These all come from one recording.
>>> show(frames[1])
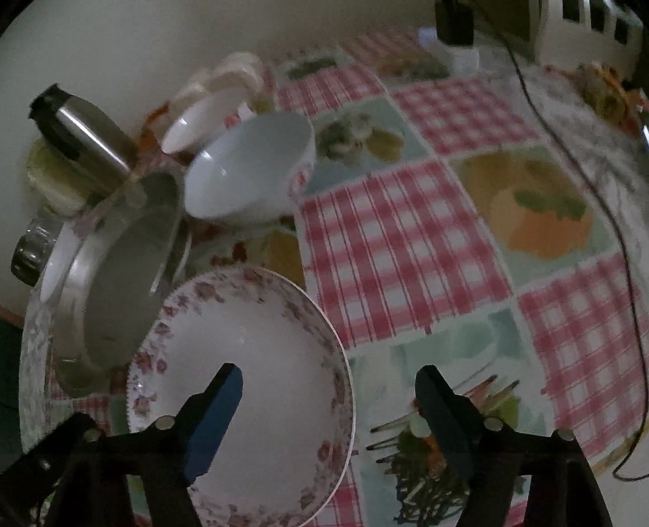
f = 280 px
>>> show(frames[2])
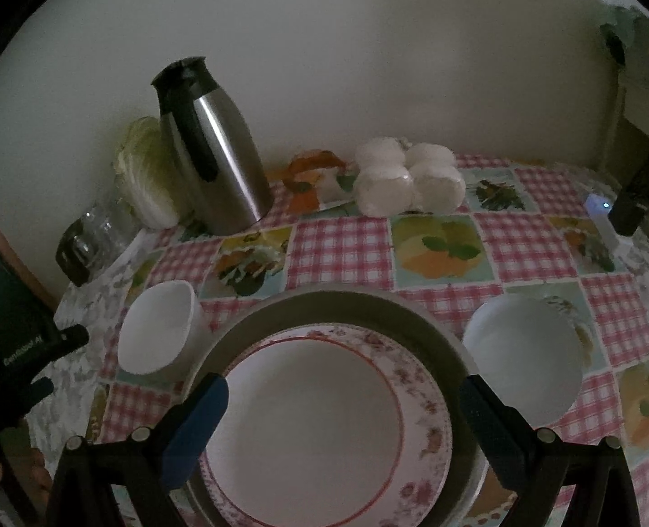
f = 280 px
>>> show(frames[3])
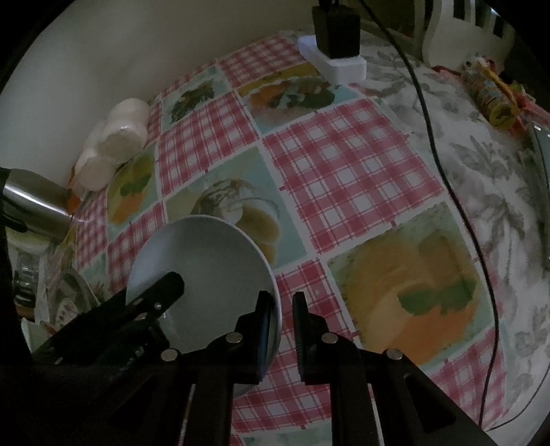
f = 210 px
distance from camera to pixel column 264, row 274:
13.1 centimetres
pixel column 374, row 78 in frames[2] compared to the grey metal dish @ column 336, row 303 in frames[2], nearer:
the grey metal dish @ column 336, row 303 in frames[2]
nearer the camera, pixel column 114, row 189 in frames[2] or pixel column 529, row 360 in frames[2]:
pixel column 529, row 360 in frames[2]
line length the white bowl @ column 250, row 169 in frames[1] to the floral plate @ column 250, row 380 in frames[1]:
16.9 centimetres
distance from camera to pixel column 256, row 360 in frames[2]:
16.3 centimetres
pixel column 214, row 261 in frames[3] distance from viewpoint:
14.9 centimetres
